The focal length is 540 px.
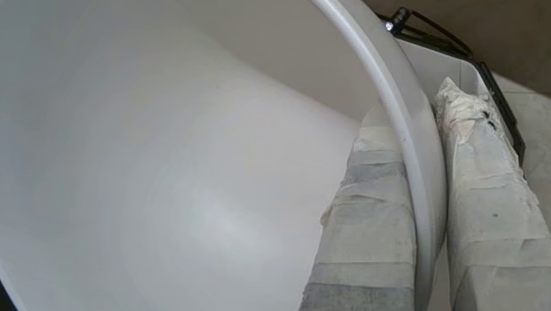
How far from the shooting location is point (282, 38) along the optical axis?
15.6 cm

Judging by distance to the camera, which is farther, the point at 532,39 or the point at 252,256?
the point at 532,39

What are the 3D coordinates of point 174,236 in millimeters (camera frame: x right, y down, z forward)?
(-30, 25, 180)

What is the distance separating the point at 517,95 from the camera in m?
1.06

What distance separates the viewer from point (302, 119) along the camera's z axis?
0.17m

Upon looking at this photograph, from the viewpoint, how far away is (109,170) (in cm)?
17.5

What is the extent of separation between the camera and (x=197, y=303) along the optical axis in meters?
0.17

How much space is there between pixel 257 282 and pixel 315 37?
79 mm

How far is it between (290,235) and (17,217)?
76 mm

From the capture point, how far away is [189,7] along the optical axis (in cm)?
15.2

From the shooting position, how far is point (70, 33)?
15.0 centimetres

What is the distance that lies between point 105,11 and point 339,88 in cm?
6.6

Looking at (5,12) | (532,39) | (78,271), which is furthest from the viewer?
(532,39)

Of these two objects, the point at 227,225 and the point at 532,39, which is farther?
the point at 532,39

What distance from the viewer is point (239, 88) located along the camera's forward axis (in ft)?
0.58

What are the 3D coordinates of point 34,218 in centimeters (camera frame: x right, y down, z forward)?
(-6.5, 1.7, 16.5)

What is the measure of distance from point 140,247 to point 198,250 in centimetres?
1.7

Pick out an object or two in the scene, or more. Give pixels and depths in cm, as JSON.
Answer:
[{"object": "dish", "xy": [177, 168], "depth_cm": 18.1}]
